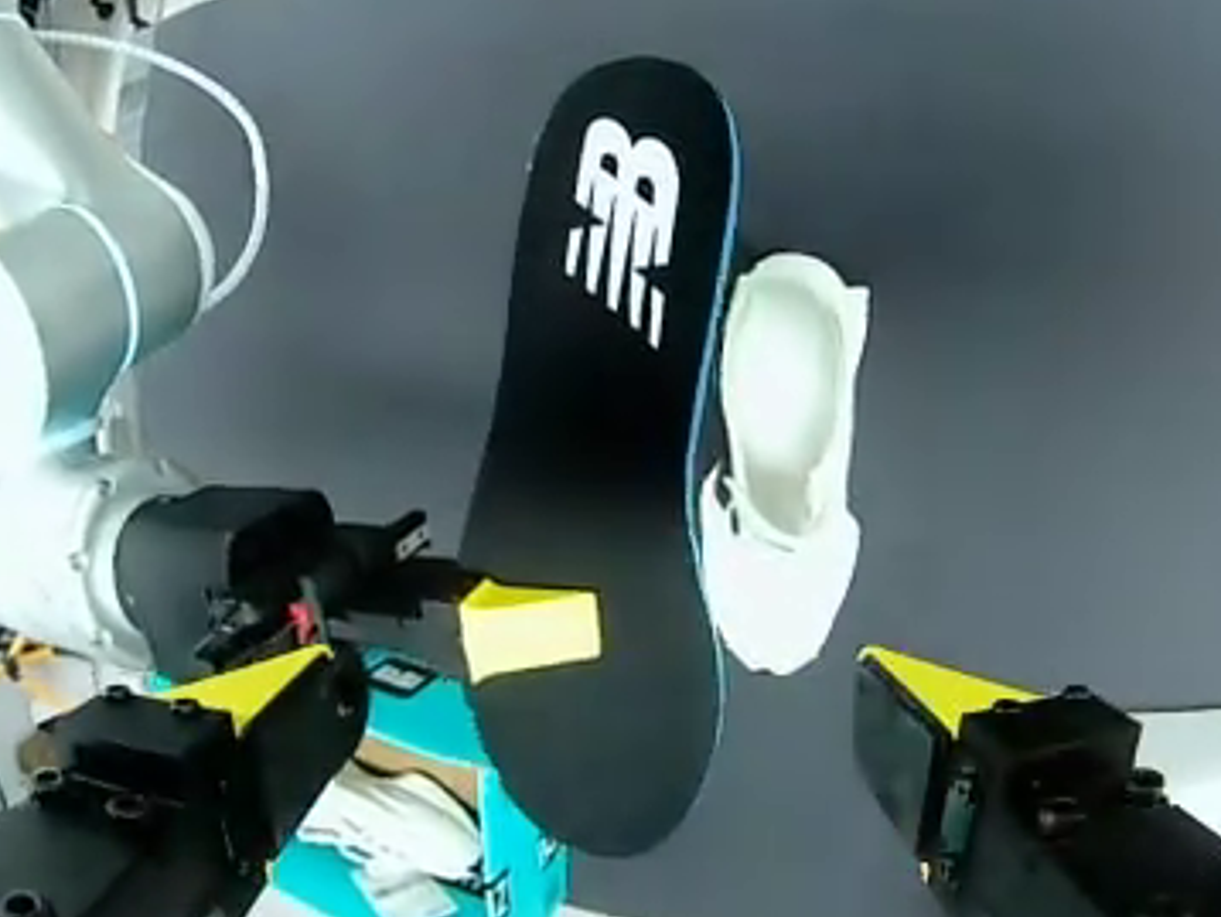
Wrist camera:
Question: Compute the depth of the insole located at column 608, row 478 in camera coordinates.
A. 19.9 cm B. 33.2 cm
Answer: A

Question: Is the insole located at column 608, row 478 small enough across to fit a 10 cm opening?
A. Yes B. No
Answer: A

